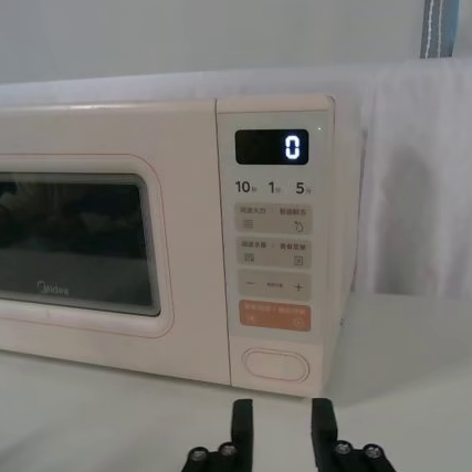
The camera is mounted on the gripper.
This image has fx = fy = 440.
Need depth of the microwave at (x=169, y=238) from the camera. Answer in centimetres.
35.3 cm

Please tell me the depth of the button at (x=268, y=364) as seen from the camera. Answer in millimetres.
367 mm

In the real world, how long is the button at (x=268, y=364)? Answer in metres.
0.055 m

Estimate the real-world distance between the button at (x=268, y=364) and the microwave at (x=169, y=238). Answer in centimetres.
13.3 cm

